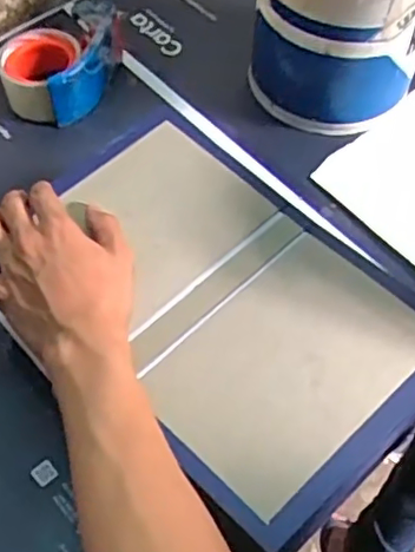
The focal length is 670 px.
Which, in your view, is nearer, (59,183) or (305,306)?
(305,306)

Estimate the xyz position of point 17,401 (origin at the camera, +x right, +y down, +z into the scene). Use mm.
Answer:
(-158, 104, 546)

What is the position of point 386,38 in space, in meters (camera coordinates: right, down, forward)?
(0.162, -0.214, 0.638)

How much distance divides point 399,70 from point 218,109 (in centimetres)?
18.4

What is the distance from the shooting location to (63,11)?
817 millimetres

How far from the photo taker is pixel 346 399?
437 millimetres

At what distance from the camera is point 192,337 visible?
18.18 inches

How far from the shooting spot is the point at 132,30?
795mm

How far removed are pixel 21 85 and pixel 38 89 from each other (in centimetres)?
1.7

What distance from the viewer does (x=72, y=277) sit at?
0.44 meters

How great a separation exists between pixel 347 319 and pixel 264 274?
68 mm

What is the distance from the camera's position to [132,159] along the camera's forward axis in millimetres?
543

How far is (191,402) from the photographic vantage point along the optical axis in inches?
17.32

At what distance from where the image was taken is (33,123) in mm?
717

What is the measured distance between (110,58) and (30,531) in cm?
49.4

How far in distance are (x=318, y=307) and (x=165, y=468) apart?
0.19m

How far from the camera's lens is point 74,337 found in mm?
419

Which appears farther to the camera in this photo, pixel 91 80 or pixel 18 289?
pixel 91 80

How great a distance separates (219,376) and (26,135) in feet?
1.28

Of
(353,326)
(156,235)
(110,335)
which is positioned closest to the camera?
(110,335)

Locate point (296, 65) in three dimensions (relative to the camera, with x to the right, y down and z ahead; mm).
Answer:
(87, -206, 689)

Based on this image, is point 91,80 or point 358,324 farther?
point 91,80

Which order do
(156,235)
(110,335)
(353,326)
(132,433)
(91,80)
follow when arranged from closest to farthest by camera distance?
(132,433) → (110,335) → (353,326) → (156,235) → (91,80)
